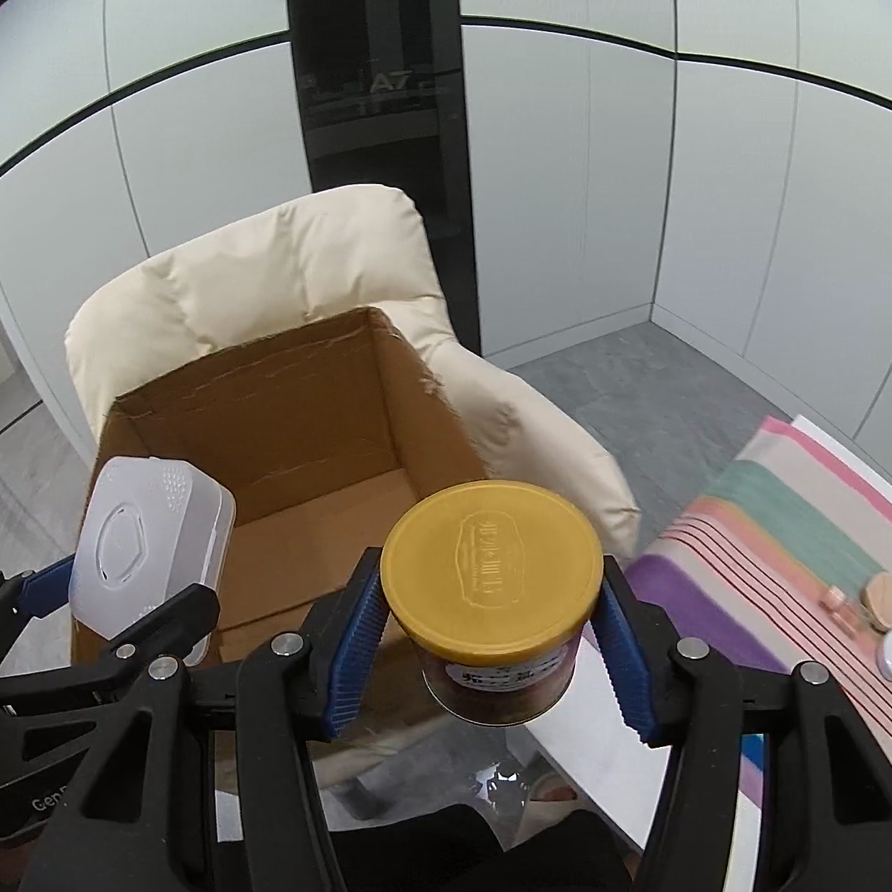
To bring the striped cloth @ (742, 569) to the cardboard box @ (328, 428), should the robot move it toward the left or the right side of the image?
Answer: left
Can you confirm whether the yellow lid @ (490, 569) is narrower than 10 centimeters?
Answer: yes
quick one: does the yellow lid move right or left to get to the striped cloth @ (742, 569)?
Answer: right
depth check: moving the yellow lid to the striped cloth @ (742, 569), does it go closer to the camera or farther from it?
Answer: farther
Tell me whether the striped cloth @ (742, 569) needs to go down or up in the image to reach the cardboard box @ (328, 428).
Answer: up
to bring the yellow lid to the cardboard box @ (328, 428), closer to camera or farther from camera?
Answer: farther
